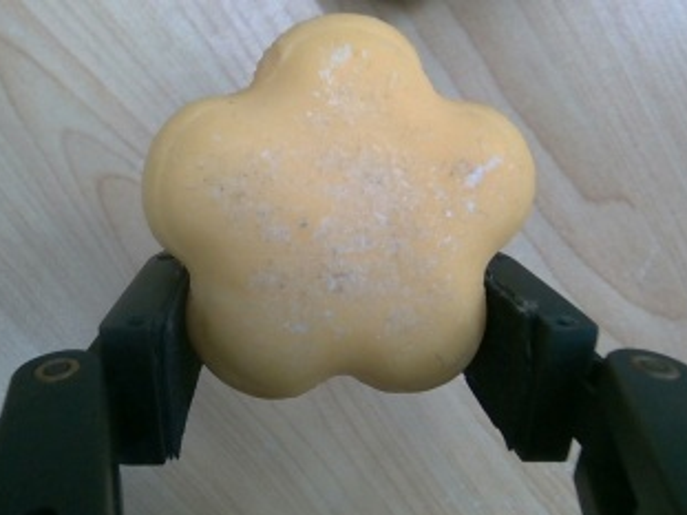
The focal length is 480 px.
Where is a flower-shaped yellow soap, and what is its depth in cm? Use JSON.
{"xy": [341, 184], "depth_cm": 6.9}
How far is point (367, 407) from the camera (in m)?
0.152
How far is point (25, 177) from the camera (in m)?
0.131
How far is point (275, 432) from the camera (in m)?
0.149
